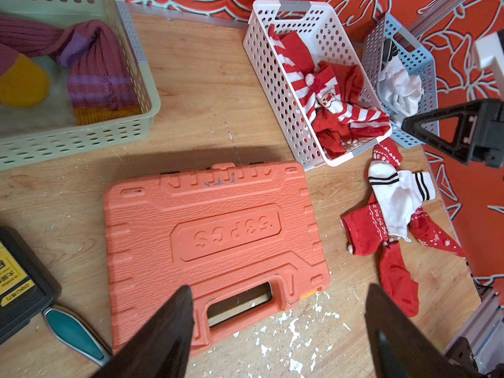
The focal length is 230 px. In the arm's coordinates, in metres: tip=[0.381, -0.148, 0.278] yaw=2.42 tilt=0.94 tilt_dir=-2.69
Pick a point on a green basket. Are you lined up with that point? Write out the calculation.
Green basket: at (51, 140)
Spot straight below the gripper: (195, 275)
Offset right in the image ~ -0.155 m
Offset up in the image ~ 0.120 m
Image right, in the arm's axes = (cos(yaw), sin(yaw)) = (cos(2.42), sin(2.42)) = (-0.751, 0.661)
Image up, in the arm's axes = (-sin(yaw), cos(yaw)) = (-0.661, -0.751)
Move = offset right * image right + offset up * image up = -0.155 * (-0.751, 0.661) + 0.120 * (-0.661, -0.751) = (0.037, -0.193) m
New position = tip + move = (0.381, -0.148) + (0.037, -0.193) = (0.418, -0.341) m
Distance to move = sqrt(0.037**2 + (-0.193)**2) = 0.197 m
Lined up (within 0.02 m)? 0.197 >= 0.02, so no
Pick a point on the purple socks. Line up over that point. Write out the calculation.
Purple socks: at (95, 58)
Spot straight below the gripper: (195, 275)
Offset right in the image ~ -0.146 m
Offset up in the image ~ 0.231 m
Image right, in the arm's axes = (cos(yaw), sin(yaw)) = (cos(2.42), sin(2.42)) = (-0.751, 0.661)
Image up, in the arm's axes = (-sin(yaw), cos(yaw)) = (-0.661, -0.751)
Move = offset right * image right + offset up * image up = -0.146 * (-0.751, 0.661) + 0.231 * (-0.661, -0.751) = (-0.043, -0.270) m
New position = tip + move = (0.381, -0.148) + (-0.043, -0.270) = (0.338, -0.418) m
Distance to move = sqrt((-0.043)**2 + (-0.270)**2) = 0.273 m
Lined up already (within 0.02 m)? 0.273 >= 0.02, so no
